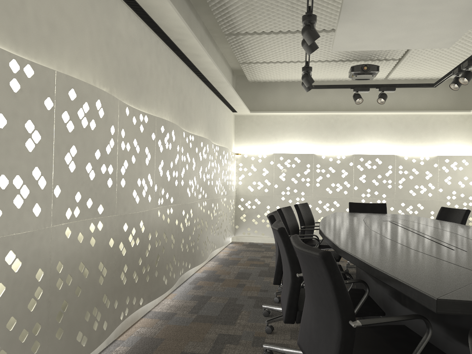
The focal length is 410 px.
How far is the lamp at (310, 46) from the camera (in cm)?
294.2
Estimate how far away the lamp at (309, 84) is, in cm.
413.3
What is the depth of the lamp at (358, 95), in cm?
466.9
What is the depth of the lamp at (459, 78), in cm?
386.4
